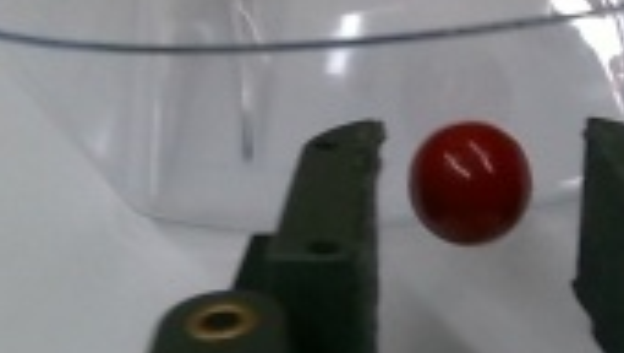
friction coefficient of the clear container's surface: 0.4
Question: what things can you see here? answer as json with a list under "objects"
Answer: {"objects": ["shiny red ball", "clear plastic container", "dark gripper jaws", "white surface"]}

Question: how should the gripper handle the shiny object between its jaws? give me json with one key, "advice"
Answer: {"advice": "center the jaws on it and close slowly, since its smooth curved surface could slip out"}

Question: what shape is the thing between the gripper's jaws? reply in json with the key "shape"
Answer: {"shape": "round"}

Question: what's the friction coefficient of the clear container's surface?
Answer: it's 0.4

Question: How far off is the point at (567,82) from whoever took this picture (centimeters)?
Answer: The camera is 8.7cm from the point at (567,82).

